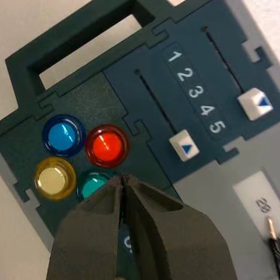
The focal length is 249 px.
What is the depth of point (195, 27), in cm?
17.5
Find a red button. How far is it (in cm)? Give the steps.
Location: (106, 146)
Endpoints: (106, 124), (106, 168)
Span in pixels = 168 - 124 = 44 px
Physical span ~ 3.2 cm
Distance from the camera = focal length * physical span / span in pixels = 249 * 3.2 / 44 = 18.1 cm
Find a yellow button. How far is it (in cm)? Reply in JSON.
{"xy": [55, 178], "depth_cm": 18.1}
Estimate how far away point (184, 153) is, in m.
0.17
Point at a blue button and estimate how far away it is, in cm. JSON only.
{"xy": [63, 134], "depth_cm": 17.8}
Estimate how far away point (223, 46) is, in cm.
17.5
